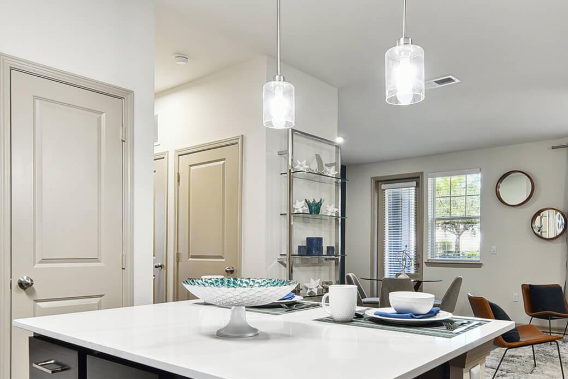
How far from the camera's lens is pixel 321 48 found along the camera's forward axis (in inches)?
156

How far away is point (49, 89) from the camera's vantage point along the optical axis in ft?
9.38

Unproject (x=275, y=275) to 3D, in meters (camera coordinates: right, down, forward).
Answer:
(-0.05, 0.72, 4.06)

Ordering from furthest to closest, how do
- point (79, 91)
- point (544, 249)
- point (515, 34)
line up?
point (544, 249) > point (515, 34) > point (79, 91)

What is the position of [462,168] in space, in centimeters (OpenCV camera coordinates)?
(282, -30, 763)

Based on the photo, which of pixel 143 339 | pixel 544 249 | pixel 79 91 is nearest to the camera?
pixel 143 339

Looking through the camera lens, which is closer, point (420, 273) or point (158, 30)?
point (158, 30)

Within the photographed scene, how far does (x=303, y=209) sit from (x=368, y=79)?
1364mm

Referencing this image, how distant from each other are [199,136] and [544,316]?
155 inches

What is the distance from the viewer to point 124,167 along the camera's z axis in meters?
3.16

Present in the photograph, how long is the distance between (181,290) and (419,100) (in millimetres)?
3388

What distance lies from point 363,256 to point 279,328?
7341mm

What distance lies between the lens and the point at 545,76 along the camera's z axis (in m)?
4.34

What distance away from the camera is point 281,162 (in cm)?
417

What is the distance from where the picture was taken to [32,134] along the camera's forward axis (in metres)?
2.77

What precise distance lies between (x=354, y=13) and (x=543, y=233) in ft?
16.0

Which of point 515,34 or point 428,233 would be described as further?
point 428,233

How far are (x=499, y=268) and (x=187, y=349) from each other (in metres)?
6.85

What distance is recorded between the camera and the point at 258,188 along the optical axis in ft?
13.2

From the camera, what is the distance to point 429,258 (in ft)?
25.9

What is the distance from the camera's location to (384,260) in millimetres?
8537

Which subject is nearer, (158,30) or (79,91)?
(79,91)

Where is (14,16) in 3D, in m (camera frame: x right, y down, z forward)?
(-1.38, -0.88, 2.78)
